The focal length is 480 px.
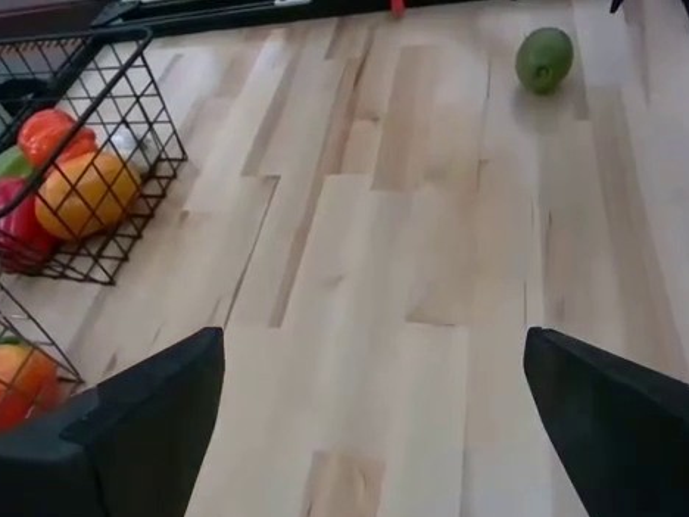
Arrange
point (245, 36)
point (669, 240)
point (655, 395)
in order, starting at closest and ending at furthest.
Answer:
1. point (655, 395)
2. point (669, 240)
3. point (245, 36)

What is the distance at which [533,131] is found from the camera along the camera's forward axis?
0.409 metres

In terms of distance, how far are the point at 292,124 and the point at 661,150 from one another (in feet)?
1.059

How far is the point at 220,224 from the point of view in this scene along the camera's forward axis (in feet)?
1.374

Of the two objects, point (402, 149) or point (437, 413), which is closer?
point (437, 413)

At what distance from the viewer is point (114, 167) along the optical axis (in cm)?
40.9

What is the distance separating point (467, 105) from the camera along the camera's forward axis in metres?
0.446

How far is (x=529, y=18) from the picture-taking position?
51.0 cm

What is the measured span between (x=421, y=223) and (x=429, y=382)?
0.426 feet

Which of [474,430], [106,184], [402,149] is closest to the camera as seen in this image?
[474,430]

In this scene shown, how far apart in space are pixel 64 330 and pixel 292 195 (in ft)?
0.722

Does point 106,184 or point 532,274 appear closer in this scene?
point 532,274

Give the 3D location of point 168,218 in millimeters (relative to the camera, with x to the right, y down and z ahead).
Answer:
(-163, -37, 438)

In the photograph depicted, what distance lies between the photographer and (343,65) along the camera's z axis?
1.732ft

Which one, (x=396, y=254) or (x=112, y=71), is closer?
(x=396, y=254)

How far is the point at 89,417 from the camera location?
0.064 m

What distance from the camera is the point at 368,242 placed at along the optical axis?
1.226 feet

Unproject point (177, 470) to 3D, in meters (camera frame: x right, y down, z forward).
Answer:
(-0.029, 0.037, 0.081)

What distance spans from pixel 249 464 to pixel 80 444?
25.6 centimetres

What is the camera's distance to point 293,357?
0.327 m

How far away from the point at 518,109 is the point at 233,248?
280 millimetres

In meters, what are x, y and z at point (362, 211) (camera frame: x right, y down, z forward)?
(0.015, -0.039, 0.394)

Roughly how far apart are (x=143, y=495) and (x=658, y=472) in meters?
0.076
